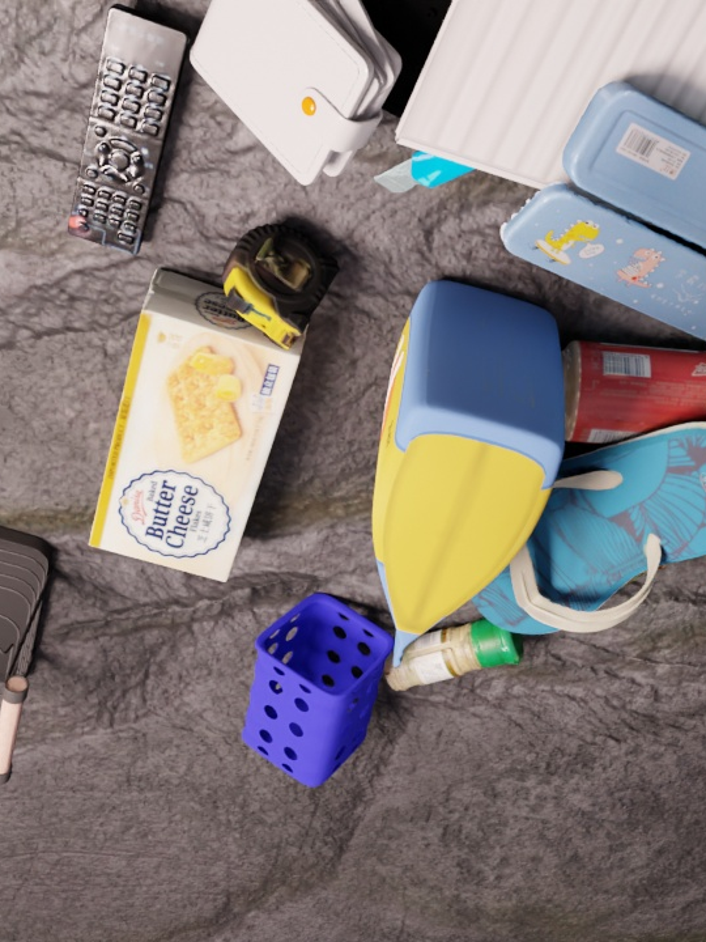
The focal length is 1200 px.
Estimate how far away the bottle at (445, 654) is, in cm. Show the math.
Opposite edges: (386, 673), (520, 642)
Real size: about 11.0 cm
Apparent size = sqrt((520 - 386)^2 + (673 - 642)^2) = 138 px
Distance = focal length * real size / apparent size = 1200 * 11.0 / 138 = 95.7 cm
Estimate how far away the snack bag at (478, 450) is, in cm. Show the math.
Opposite edges: (459, 281), (396, 666)
Real size: about 25.4 cm
Apparent size = sqrt((459 - 396)^2 + (666 - 281)^2) = 390 px
Distance = focal length * real size / apparent size = 1200 * 25.4 / 390 = 78.2 cm
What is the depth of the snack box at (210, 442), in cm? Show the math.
Opposite edges: (222, 289), (149, 562)
Real size: about 19.5 cm
Apparent size = sqrt((222 - 149)^2 + (562 - 289)^2) = 283 px
Distance = focal length * real size / apparent size = 1200 * 19.5 / 283 = 82.7 cm
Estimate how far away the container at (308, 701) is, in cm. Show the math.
Opposite edges: (337, 598), (285, 773)
Real size: about 14.4 cm
Apparent size = sqrt((337 - 285)^2 + (773 - 598)^2) = 183 px
Distance = focal length * real size / apparent size = 1200 * 14.4 / 183 = 94.4 cm
